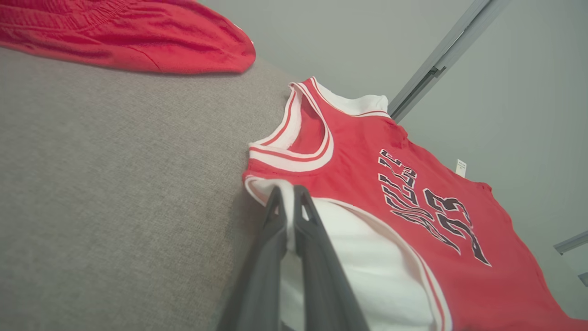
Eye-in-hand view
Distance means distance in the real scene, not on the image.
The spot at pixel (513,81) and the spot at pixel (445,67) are 0.20 meters apart.
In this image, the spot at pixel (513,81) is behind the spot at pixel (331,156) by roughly 0.38 meters.
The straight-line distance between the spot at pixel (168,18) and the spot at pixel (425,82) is 0.69 meters.
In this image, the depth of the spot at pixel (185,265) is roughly 0.13 meters.
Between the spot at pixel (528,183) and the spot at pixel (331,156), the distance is 1.00 meters.
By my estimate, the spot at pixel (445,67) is 0.63 meters from the camera.
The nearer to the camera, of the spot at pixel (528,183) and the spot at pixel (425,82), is the spot at pixel (425,82).
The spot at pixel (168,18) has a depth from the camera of 0.22 meters.
